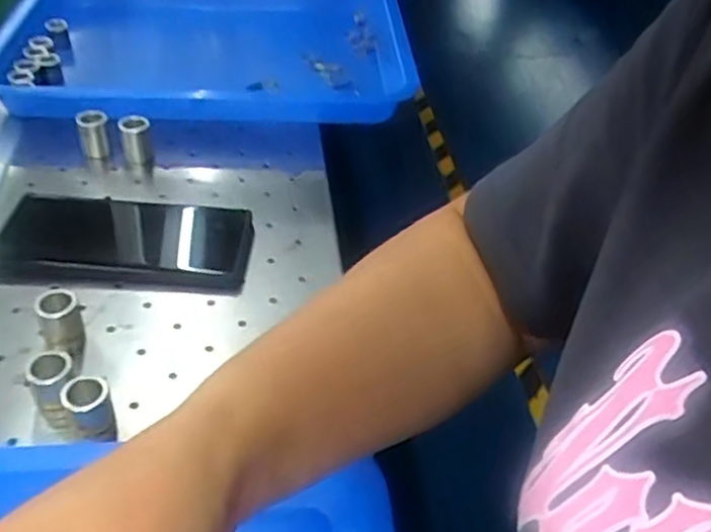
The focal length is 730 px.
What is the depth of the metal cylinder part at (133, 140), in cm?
59.4
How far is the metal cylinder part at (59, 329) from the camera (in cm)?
43.1
